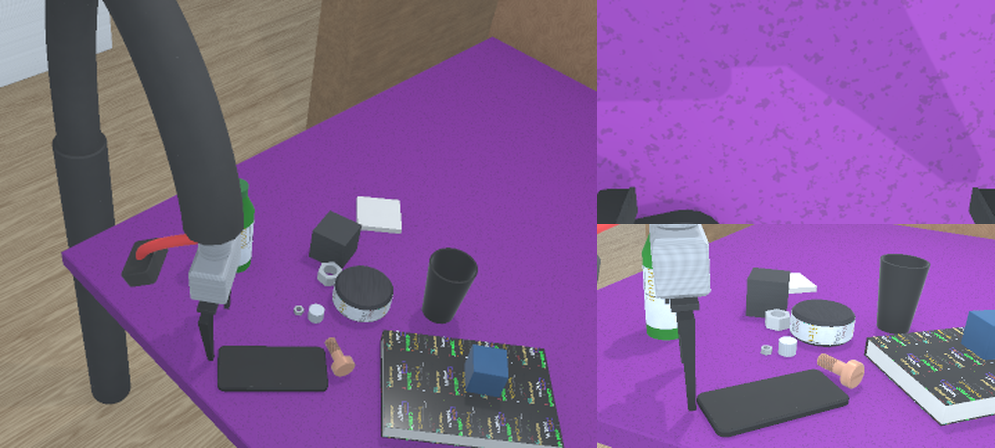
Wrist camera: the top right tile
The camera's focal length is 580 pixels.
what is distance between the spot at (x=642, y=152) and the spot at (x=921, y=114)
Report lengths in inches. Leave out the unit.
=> 2.7
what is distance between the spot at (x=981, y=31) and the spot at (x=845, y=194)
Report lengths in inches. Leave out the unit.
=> 2.1
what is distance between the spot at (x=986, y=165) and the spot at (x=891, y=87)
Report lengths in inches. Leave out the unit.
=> 1.4
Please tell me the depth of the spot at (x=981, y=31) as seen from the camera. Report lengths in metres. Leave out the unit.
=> 0.131
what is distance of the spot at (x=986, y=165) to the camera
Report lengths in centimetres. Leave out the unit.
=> 14.9
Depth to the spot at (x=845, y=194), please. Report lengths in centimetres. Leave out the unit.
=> 15.1
